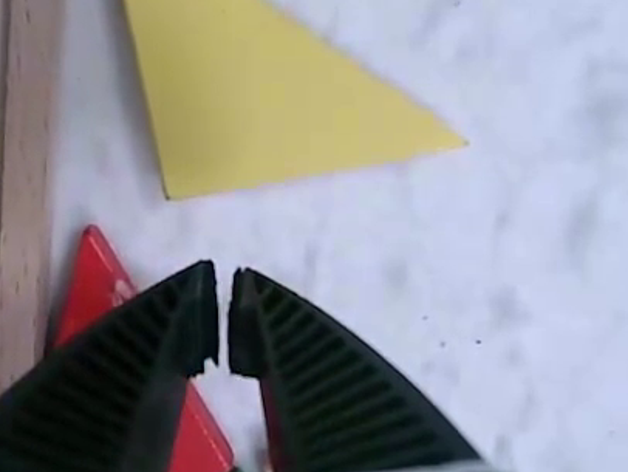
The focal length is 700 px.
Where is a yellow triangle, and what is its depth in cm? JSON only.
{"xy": [251, 98], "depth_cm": 15.6}
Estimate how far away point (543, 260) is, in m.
0.169
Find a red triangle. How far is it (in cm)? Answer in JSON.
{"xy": [93, 283], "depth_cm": 16.4}
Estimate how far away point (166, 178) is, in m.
0.159
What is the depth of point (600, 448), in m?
0.175
